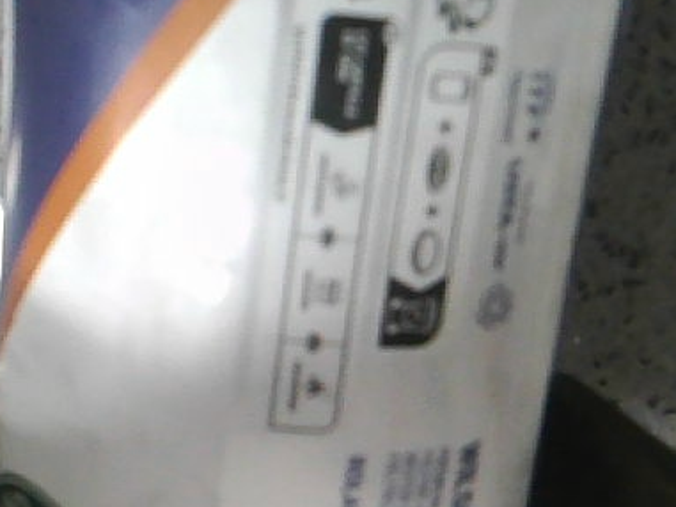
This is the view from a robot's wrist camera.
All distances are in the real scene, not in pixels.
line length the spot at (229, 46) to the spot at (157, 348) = 1 in
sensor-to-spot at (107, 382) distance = 3 in
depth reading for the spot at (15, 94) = 3 in
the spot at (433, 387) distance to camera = 3 in
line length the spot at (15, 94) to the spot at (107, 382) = 1 in
